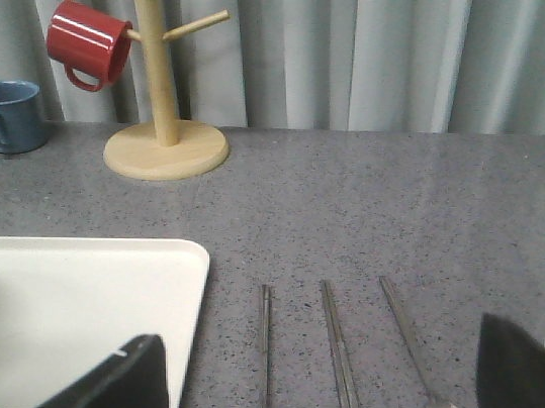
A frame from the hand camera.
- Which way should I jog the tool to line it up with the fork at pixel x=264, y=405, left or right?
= left
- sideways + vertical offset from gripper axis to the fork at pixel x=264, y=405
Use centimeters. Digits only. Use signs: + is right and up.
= (-3.9, -15.4)
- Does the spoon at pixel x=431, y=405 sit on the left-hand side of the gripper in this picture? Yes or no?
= no
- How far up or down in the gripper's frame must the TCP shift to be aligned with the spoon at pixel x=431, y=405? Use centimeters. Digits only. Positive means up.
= -16.2
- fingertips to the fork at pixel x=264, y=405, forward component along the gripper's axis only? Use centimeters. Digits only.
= 17.2
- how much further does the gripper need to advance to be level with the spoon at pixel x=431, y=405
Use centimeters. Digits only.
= 18.3
